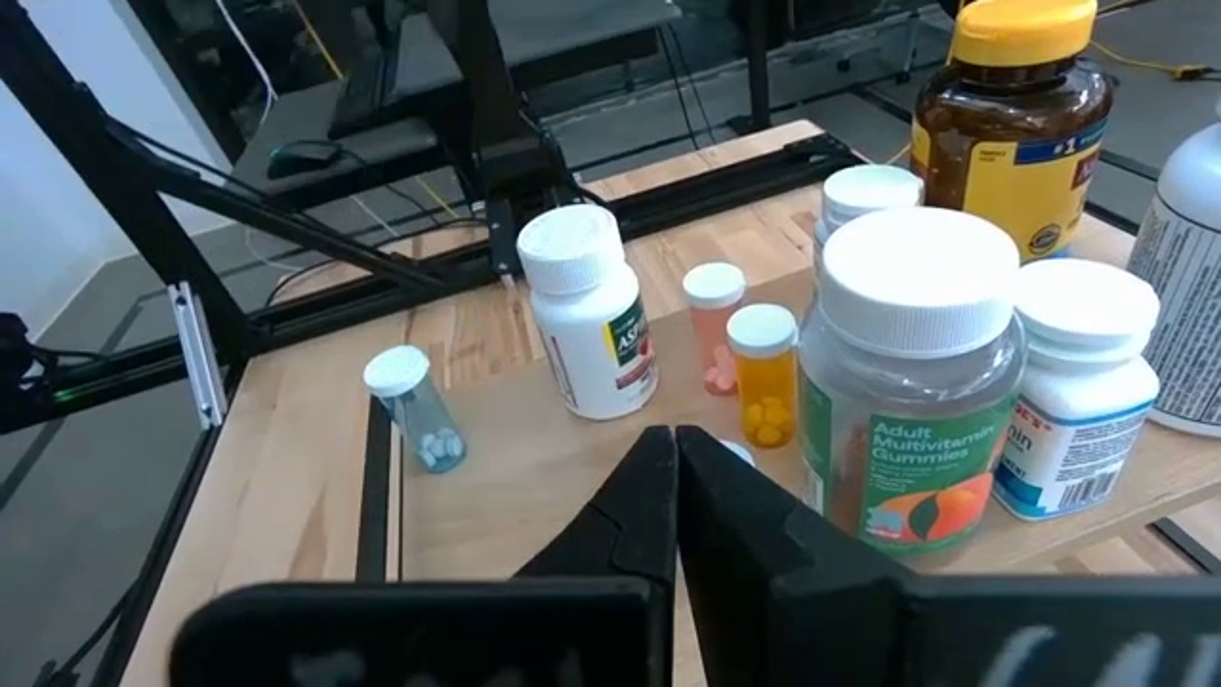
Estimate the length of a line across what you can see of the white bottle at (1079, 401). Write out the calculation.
Physical span ≈ 8.8 cm
Edges: (1066, 511), (1096, 261)
Apparent span = √((1096 - 1066)² + (511 - 261)²) = 252 px
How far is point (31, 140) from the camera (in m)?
2.892
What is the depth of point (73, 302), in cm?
304.0
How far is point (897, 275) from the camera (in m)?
0.159
